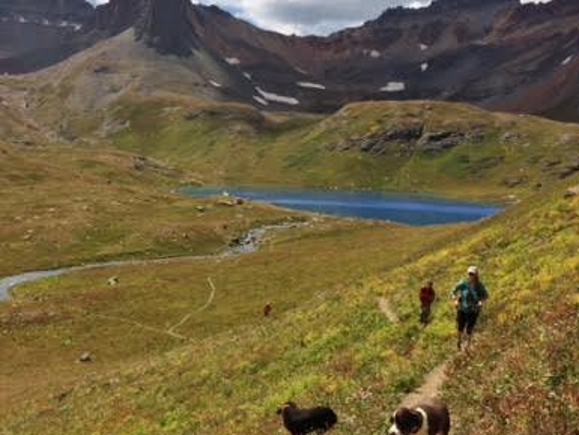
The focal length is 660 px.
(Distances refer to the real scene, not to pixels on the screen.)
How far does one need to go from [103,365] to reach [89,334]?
34.8ft

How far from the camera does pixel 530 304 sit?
2104 cm

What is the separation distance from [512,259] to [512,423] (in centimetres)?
1832

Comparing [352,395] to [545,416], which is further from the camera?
[352,395]

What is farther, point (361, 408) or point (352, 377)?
point (352, 377)

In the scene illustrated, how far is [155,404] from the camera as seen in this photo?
97.5 feet

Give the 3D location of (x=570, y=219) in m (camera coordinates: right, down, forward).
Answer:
(13.79, 0.12, 33.86)

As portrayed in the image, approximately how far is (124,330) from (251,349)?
41.3 metres

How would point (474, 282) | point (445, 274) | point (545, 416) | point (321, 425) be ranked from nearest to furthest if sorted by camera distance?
1. point (545, 416)
2. point (321, 425)
3. point (474, 282)
4. point (445, 274)

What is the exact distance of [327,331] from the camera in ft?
97.5

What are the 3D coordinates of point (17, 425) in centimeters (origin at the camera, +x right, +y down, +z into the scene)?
(-1508, 1152, 3540)

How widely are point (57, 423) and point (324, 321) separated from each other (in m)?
14.7

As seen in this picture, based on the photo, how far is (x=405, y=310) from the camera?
2832 cm

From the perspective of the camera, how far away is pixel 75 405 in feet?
119

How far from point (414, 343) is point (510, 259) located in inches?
345

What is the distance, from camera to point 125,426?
28.1 m

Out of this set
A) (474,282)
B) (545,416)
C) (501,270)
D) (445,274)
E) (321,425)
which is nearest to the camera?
(545,416)

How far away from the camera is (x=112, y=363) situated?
197 feet

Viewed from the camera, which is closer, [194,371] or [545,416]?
[545,416]

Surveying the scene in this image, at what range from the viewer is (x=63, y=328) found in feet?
233

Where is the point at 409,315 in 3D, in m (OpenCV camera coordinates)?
(4.87, 4.02, 27.39)

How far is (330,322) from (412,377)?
13.4m

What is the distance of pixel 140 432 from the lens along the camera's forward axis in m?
25.8
